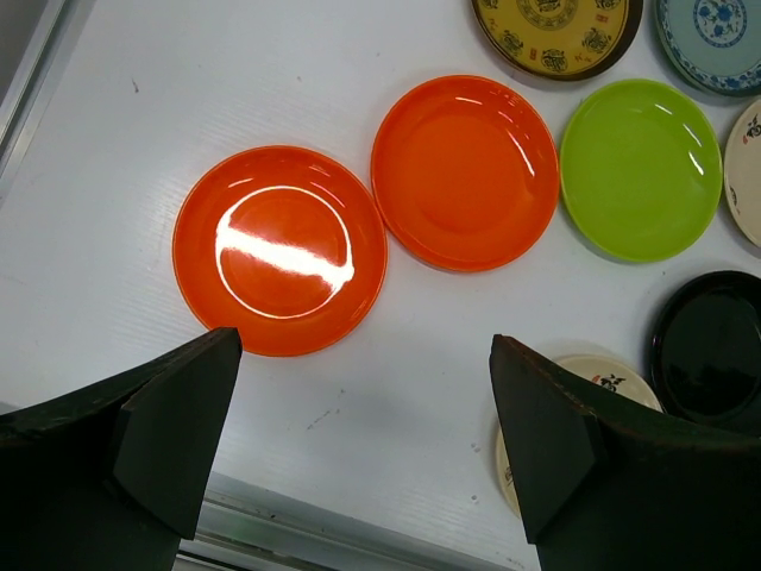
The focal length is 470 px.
Input: When the yellow-brown patterned plate at (566,41) is moved to the beige plate at (743,145), does it go right or left in the photo?
Output: right
Input: As the frame is displayed, does the yellow-brown patterned plate at (566,41) sit down or up from the beige plate at (743,145)?
Output: up
Input: Does a forward translation of 57 centimeters carry the gripper's fingertips past the point level with the yellow-brown patterned plate at (566,41)? (yes/no)
Output: Yes.
